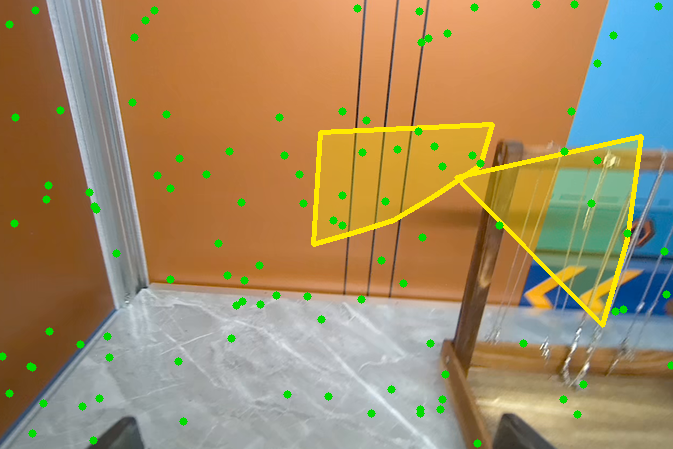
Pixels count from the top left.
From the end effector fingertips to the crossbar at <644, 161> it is 365 mm.
